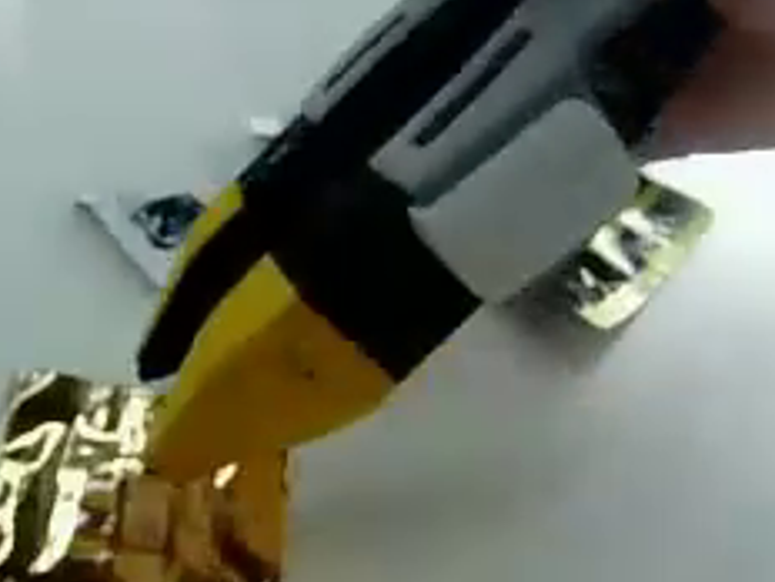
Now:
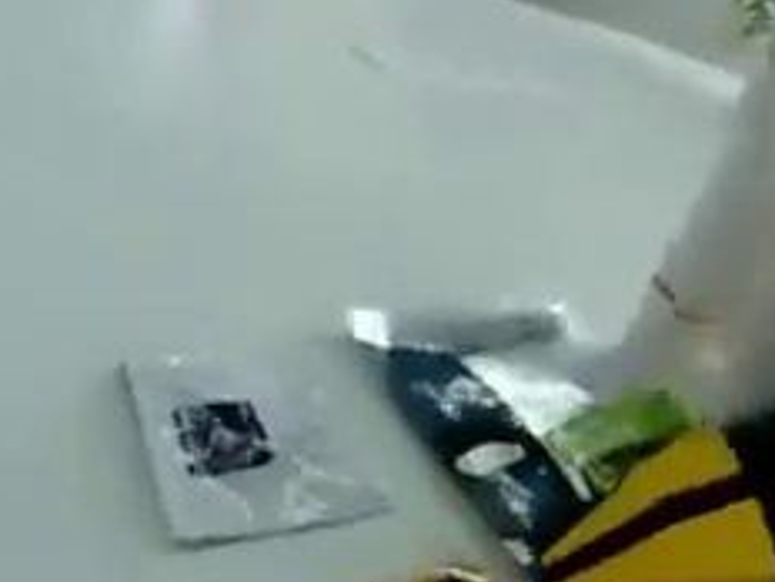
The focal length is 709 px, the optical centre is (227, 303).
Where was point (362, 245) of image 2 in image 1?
[238, 77]
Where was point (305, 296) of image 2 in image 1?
[204, 119]
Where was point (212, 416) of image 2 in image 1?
[156, 214]
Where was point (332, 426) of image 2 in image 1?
hidden
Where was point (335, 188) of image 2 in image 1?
[202, 46]
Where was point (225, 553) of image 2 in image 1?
hidden
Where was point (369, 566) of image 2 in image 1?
hidden
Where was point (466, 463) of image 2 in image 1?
hidden
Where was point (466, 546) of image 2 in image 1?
hidden
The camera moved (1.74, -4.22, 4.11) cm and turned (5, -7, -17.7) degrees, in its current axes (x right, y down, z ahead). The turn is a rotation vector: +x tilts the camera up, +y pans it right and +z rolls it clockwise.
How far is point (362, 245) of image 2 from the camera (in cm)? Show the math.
Match in image 1: (238, 77)
Lens distortion: too large to triangulate
Depth by eye ≈ 28.3 cm
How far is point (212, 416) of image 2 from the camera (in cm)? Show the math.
Match in image 1: (156, 214)
Lens distortion: small
Corrected for the turn = (156, 214) rotated by (-5, 7, 17.7) degrees = (262, 272)
Shift in y = 272 - 416 = -144 px
Pixels from centre = 272 - 303 = -31 px
Depth = (focal length × move down - pixels from centre × move ahead) / shift = (709 × (-4.22) - (-31) × 4.11) / (-144) = (-2991.98 - (-127.41)) / (-144) = -2864.57 / (-144) = 19.9 cm
